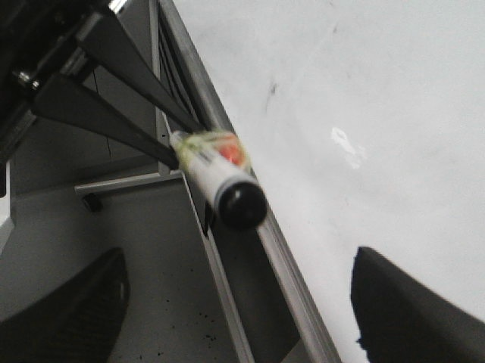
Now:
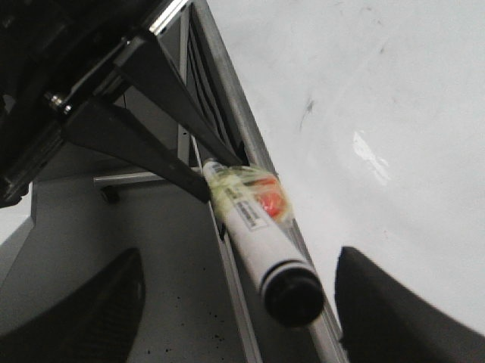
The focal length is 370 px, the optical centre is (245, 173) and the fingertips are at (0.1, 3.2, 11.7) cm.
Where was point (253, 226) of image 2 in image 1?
[210, 163]
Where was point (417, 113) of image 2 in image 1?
[369, 85]
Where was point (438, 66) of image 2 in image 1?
[385, 40]
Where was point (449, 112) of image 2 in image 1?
[398, 81]
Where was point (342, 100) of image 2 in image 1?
[302, 80]
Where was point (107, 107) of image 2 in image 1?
[74, 82]
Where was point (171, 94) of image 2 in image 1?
[132, 64]
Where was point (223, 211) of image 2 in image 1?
[187, 162]
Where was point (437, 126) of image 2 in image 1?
[388, 95]
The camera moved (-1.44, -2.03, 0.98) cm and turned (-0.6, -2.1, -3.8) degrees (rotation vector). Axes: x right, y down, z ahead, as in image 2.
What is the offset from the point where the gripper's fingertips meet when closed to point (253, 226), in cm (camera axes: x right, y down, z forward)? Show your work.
Match in image 1: (210, 163)
Lens distortion: small
Without the rotation = (210, 163) rotated by (0.6, 2.1, 3.8) degrees = (224, 157)
Shift in y = 157 - 226 = -69 px
Pixels from centre = 157 - 173 = -16 px
Depth = (focal length × move down - pixels from centre × move ahead) / shift = (370 × (-2.03) - (-16) × 0.98) / (-69) = (-751.1 - (-15.68)) / (-69) = -735.42 / (-69) = 10.7 cm
Right of the camera = (x - centre x) × depth / focal length = (253 - 245) × 10.7 / 370 = 0.2 cm
Down from the camera = (y - centre y) × depth / focal length = (226 - 173) × 10.7 / 370 = 1.5 cm
Offset = (right, down, depth) - fingertips = (0.2, 1.5, 10.7) - (0.1, 3.2, 11.7) = (0.1, -1.7, -1.0) cm
Would the fingertips close on that exact spot? no
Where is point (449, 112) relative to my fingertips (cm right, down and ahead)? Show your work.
Match in image 1: (398, 81)
Lens distortion: small
Without the rotation = (398, 81) rotated by (0.6, 2.1, 3.8) degrees = (421, 86)
Shift in x = 421 - 449 = -28 px
Pixels from centre = 421 - 245 = 176 px
Depth = (focal length × move right - pixels from centre × move ahead) / shift = (370 × (-1.44) - 176 × 0.98) / (-28) = (-532.8 - 172.48) / (-28) = -705.28 / (-28) = 25.2 cm
Right of the camera ≈ 13.7 cm
Down from the camera ≈ -4.1 cm
Offset = (right, down, depth) - fingertips = (13.7, -4.1, 25.2) - (0.1, 3.2, 11.7) = (13.6, -7.3, 13.5) cm
Would the fingertips close on that exact spot? no
